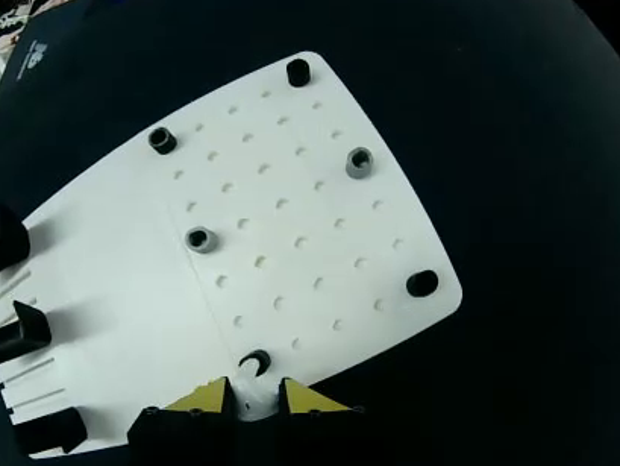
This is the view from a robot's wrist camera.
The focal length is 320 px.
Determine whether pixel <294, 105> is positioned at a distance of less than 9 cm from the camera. No.
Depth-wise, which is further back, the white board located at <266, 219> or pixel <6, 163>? pixel <6, 163>
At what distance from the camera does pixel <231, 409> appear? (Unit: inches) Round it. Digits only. 4
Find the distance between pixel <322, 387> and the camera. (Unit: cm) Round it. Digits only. 14
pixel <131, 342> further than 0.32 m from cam No.
